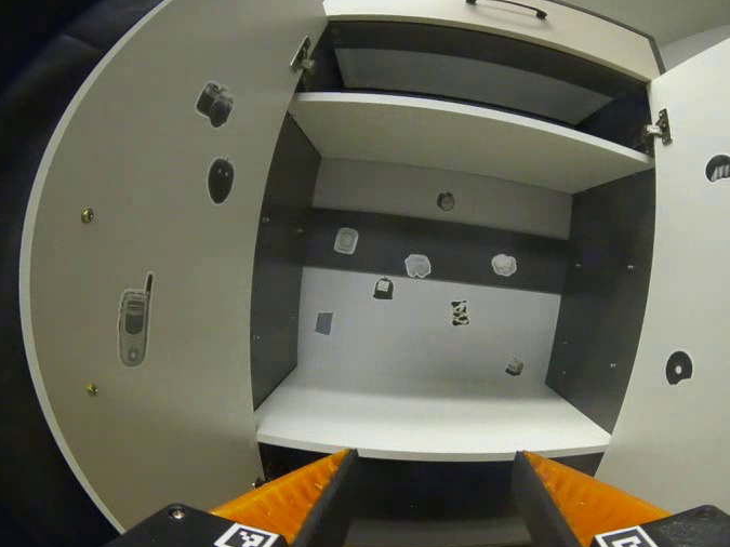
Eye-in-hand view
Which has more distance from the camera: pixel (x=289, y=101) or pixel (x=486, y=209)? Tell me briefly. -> Pixel (x=486, y=209).
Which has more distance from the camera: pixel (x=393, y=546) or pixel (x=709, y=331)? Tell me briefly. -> Pixel (x=393, y=546).
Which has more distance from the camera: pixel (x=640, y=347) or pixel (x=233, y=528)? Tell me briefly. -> Pixel (x=640, y=347).
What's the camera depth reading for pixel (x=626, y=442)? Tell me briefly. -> About 10.2 inches.
